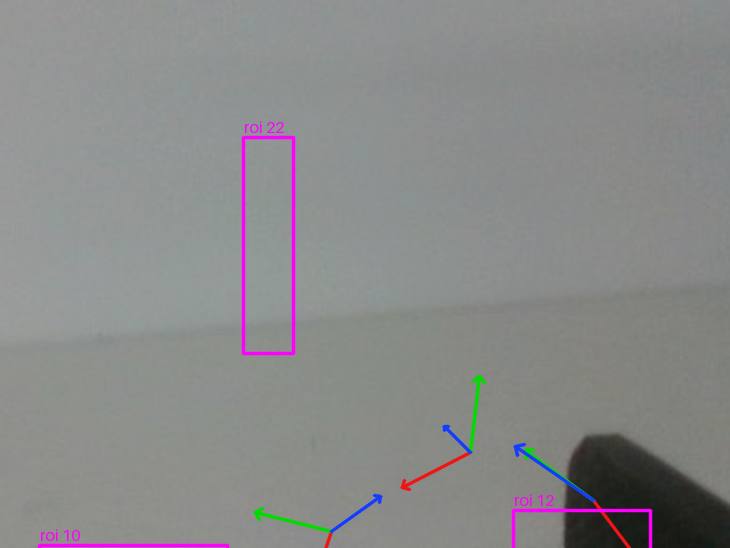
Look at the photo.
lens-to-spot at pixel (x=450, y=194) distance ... 0.66 m.
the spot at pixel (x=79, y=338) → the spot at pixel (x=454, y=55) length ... 0.29 m.
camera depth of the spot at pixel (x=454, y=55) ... 0.62 m.
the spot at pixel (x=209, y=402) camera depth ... 0.62 m.
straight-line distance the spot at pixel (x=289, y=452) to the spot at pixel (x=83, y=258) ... 0.18 m.
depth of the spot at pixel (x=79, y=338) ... 0.66 m.
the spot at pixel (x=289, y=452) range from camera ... 0.58 m.
